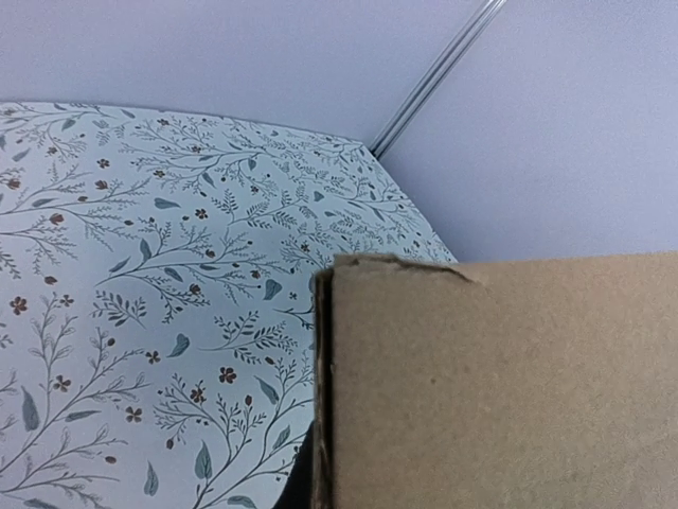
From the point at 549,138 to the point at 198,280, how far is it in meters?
0.66

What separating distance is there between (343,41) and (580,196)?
1.722ft

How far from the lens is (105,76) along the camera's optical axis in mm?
405

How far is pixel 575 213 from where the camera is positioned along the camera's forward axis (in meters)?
0.58

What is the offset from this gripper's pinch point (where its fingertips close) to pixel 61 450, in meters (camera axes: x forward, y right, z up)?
(0.086, -0.195, -0.090)

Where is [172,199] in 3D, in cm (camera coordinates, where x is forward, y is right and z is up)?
(39.7, -19.4, 5.9)

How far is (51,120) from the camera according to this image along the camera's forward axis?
35.4cm

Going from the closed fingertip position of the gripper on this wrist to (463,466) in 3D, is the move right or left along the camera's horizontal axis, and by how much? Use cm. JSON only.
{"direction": "right", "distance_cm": 2.1}

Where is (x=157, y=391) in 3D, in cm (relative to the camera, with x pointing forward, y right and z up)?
(25.4, -14.5, -11.6)

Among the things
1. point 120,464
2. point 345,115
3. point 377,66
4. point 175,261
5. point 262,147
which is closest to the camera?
point 120,464

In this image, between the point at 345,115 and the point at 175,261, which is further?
the point at 345,115

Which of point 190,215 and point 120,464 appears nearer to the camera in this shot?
point 120,464

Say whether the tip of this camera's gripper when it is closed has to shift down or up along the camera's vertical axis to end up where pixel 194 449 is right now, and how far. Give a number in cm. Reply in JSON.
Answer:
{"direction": "down", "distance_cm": 10.4}

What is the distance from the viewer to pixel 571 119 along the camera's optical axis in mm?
564

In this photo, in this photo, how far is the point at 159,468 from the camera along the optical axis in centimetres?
21.4

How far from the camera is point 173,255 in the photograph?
35.1cm

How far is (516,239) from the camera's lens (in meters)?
0.67

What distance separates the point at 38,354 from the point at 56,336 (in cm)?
2.3

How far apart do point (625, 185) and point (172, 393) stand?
0.74 m

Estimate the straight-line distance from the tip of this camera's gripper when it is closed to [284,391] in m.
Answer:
0.25

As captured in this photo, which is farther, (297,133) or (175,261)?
(297,133)

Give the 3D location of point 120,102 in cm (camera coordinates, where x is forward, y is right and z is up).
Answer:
(45.1, -32.7, 22.3)

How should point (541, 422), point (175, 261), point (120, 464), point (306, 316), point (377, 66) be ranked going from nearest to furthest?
point (541, 422), point (120, 464), point (175, 261), point (306, 316), point (377, 66)

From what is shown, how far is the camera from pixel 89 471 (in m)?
0.18

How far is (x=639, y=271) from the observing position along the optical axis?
0.198 feet

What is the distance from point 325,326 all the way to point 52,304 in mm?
301

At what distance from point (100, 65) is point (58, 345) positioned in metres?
0.39
